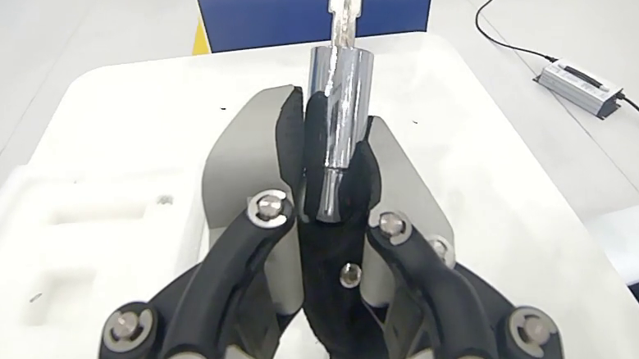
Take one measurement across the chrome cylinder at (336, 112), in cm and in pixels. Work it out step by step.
True size ≈ 5.0 cm
Endpoints: (326, 222), (343, 46)
Size in the image = sqrt((343 - 326)^2 + (222 - 46)^2) = 177 px
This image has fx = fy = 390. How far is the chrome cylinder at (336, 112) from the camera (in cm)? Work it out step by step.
Depth = focal length * true size / size in the image = 390 * 5.0 / 177 = 11.0 cm
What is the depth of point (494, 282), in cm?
34.6
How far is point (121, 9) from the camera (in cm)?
202.8
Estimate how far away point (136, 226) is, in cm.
36.0
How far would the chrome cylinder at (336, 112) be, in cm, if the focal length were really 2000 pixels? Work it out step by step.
Depth = focal length * true size / size in the image = 2000 * 5.0 / 177 = 56.5 cm
